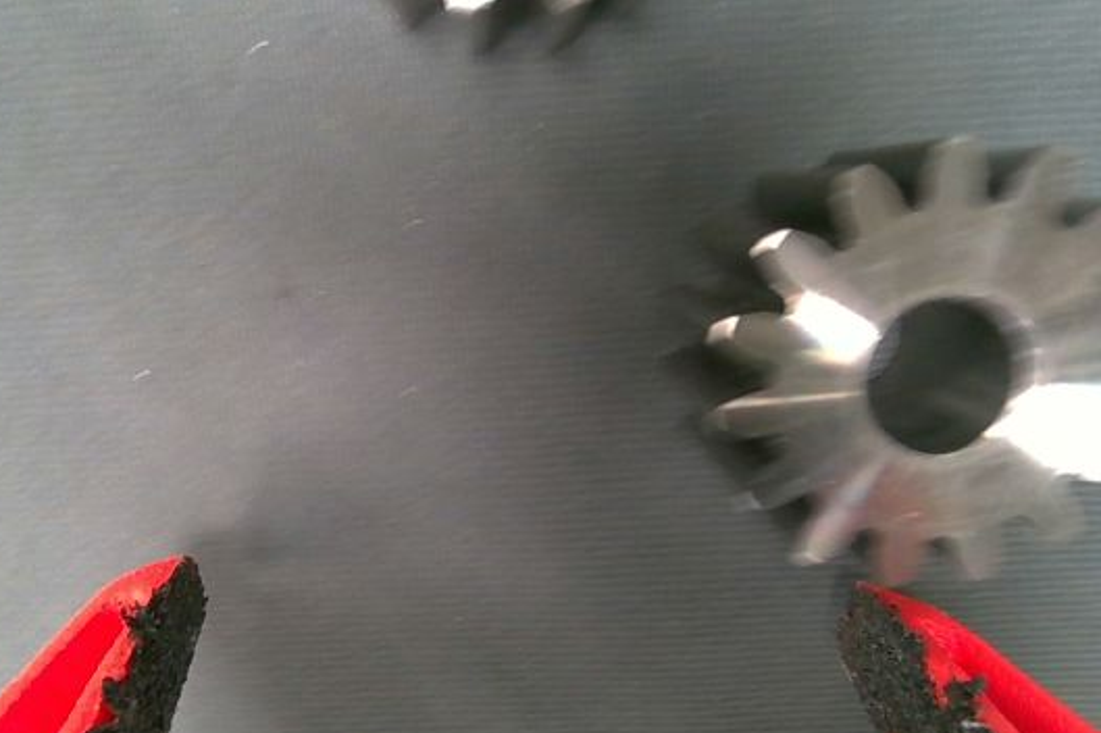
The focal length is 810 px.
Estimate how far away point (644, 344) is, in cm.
9.7
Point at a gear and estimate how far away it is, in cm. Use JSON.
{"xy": [1002, 261], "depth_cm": 8.0}
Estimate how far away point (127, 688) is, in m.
0.079
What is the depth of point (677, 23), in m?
0.088
